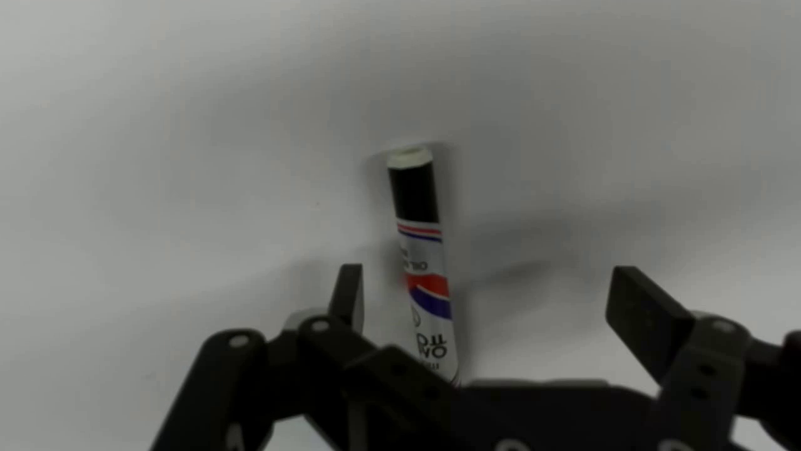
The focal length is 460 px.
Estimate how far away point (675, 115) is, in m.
0.165
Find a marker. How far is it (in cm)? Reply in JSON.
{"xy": [410, 161], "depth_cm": 15.4}
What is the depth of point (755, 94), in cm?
16.4
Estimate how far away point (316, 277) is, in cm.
18.2
